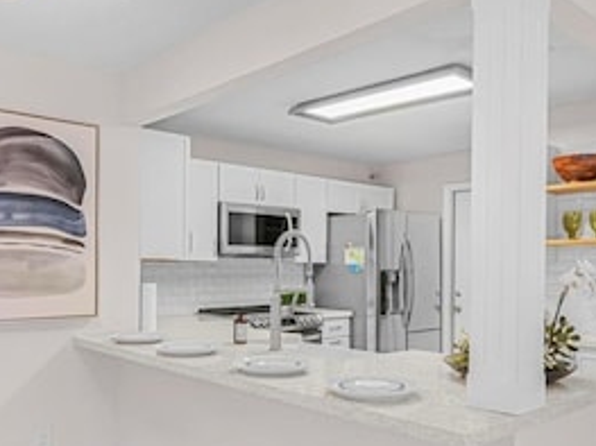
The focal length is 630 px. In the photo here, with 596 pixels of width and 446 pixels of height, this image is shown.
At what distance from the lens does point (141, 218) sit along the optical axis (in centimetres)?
391

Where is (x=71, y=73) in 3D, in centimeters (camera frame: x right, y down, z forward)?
(-124, -80, 357)

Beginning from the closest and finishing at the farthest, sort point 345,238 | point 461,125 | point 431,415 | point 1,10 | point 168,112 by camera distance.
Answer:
point 431,415 → point 1,10 → point 168,112 → point 461,125 → point 345,238

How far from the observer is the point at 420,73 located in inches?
138

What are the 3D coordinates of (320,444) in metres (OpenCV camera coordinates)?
(0.09, 0.83, 2.27)

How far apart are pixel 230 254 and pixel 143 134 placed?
3.81 feet

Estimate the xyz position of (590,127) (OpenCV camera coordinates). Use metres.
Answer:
(1.96, -0.62, 4.20)

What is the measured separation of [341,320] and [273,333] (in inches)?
96.1

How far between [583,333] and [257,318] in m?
2.47

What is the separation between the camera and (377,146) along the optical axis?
5475 millimetres

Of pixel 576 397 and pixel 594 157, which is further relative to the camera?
pixel 594 157

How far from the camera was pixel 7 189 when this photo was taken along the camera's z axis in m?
3.25

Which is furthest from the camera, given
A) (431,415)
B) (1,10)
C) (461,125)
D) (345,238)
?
(345,238)

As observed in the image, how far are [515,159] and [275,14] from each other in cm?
134

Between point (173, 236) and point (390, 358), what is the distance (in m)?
2.26

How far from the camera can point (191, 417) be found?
9.74ft

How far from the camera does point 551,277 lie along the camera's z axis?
441 cm

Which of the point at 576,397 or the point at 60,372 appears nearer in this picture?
the point at 576,397

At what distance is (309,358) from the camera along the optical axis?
2643 mm

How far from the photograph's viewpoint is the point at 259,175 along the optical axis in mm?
5048

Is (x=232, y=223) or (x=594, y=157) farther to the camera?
(x=232, y=223)

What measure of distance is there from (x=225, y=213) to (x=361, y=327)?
1.51 metres

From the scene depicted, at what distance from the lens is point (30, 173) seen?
3329mm
